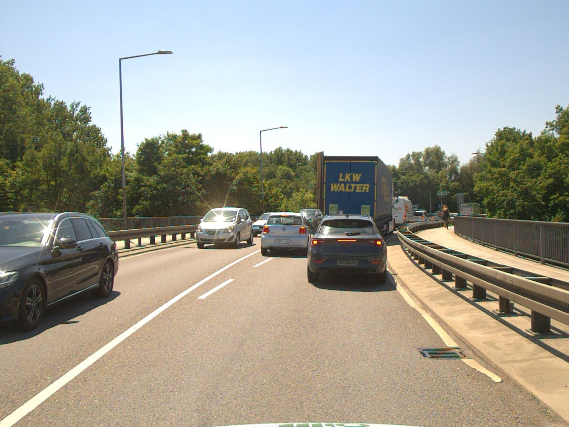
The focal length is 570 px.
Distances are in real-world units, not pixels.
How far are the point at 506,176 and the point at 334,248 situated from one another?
2258 inches

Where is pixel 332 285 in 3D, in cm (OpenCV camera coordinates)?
(101, 145, 1211)

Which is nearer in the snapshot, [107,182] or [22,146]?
[107,182]

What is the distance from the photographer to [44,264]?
7.70 meters

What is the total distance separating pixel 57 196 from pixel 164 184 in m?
16.0

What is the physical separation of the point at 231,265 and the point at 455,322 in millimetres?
9504

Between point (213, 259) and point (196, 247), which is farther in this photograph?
point (196, 247)

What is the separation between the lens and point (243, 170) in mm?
52580

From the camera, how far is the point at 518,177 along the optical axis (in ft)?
211

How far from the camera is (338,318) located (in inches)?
330

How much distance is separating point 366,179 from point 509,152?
46345 millimetres

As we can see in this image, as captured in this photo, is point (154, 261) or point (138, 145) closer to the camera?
point (154, 261)

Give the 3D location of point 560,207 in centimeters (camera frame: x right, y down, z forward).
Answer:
(2857, -57, 5890)

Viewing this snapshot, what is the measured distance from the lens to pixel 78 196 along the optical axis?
61168 millimetres

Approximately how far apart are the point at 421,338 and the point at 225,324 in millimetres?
2645

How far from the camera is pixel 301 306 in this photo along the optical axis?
944 cm

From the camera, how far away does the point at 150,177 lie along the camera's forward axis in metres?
53.9

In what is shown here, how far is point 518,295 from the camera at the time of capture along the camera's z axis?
6.64 metres

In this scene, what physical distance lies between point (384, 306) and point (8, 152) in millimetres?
69937

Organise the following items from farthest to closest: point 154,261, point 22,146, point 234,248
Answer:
point 22,146 → point 234,248 → point 154,261

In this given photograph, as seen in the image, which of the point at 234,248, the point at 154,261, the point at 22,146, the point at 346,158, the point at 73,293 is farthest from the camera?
the point at 22,146

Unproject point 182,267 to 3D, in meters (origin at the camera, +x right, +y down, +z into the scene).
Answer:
(-2.75, 1.40, 15.59)

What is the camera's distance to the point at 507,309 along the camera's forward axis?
795cm
